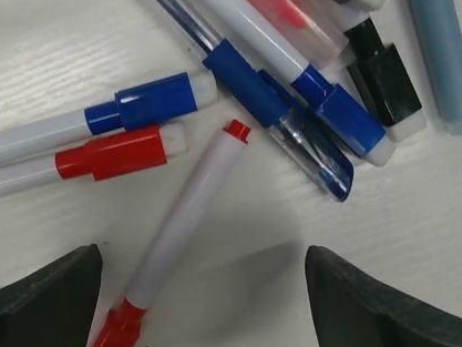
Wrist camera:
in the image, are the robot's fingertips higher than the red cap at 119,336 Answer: yes
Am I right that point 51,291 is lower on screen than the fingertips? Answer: yes
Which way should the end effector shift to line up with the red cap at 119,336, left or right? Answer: left
